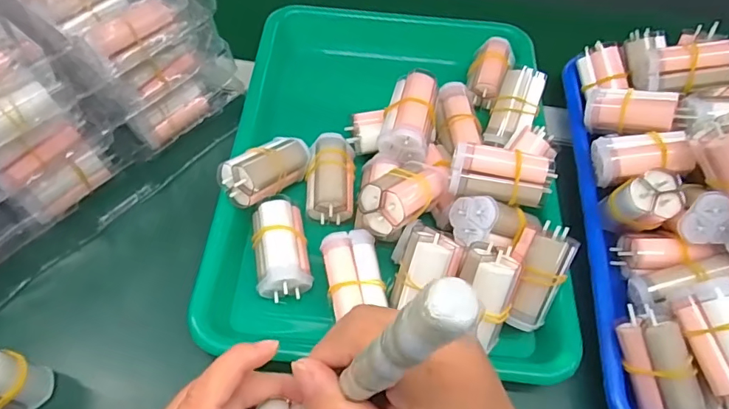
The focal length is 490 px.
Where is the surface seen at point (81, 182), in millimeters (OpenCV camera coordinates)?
(-211, -17, 360)

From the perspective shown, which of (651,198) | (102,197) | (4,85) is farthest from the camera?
(102,197)

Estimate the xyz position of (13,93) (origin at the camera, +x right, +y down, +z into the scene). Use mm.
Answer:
(-215, -68, 296)

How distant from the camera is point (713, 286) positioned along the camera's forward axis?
28.1 centimetres

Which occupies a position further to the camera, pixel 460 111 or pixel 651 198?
pixel 460 111

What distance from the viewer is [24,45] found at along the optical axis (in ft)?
0.97

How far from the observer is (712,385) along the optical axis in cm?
27.8

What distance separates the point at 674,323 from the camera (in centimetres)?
29.0

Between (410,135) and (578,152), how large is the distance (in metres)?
0.15

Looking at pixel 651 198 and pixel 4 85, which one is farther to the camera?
pixel 651 198

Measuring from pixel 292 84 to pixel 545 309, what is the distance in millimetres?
320

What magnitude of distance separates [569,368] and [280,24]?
1.248 feet

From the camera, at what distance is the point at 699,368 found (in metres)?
0.28

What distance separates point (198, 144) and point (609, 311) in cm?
33.7

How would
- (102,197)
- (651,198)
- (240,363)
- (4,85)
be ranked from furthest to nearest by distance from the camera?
1. (102,197)
2. (651,198)
3. (4,85)
4. (240,363)

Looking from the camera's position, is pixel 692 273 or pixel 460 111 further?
pixel 460 111

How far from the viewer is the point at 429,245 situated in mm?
302

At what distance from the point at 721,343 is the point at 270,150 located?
1.003 feet

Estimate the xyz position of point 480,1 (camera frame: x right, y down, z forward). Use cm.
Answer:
(43.3, -75.9, 181.3)

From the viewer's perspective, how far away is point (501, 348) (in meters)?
0.34

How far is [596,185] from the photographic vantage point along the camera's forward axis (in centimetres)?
37.6

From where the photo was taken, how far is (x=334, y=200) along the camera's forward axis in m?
0.35

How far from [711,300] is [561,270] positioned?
0.08m
